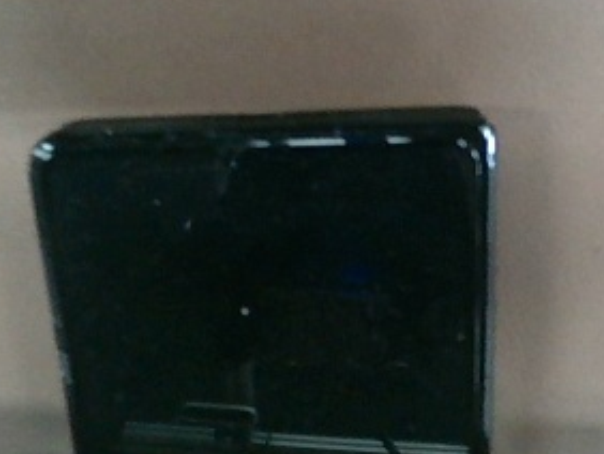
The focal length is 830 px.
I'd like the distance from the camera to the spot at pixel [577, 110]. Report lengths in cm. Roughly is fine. about 13 cm
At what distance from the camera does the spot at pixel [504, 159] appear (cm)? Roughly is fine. about 13 cm
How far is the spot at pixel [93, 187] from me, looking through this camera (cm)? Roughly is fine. about 13 cm
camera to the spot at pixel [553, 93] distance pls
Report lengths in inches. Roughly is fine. about 5 in
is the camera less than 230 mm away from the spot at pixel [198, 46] yes
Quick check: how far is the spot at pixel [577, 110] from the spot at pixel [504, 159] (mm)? about 14 mm
